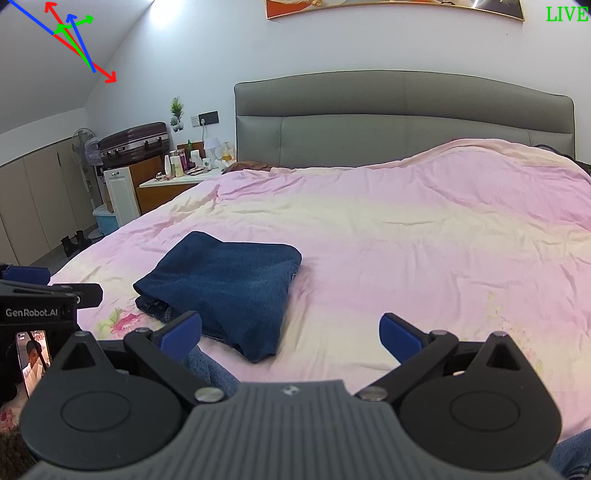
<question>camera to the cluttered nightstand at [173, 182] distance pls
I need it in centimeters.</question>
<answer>Roughly 152.3 cm</answer>
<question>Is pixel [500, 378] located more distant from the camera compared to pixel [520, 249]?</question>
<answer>No</answer>
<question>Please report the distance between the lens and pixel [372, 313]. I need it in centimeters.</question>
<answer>Roughly 40.5 cm</answer>
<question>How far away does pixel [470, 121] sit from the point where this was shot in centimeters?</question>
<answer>Roughly 104.5 cm</answer>
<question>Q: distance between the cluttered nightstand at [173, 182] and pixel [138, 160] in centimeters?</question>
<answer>Roughly 48.6 cm</answer>
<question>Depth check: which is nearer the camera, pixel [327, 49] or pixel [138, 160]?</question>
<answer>Pixel [327, 49]</answer>
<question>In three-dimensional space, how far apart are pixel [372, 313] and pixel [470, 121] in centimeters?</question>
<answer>Roughly 116.9 cm</answer>
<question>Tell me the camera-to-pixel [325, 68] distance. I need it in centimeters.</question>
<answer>Roughly 133.4 cm</answer>
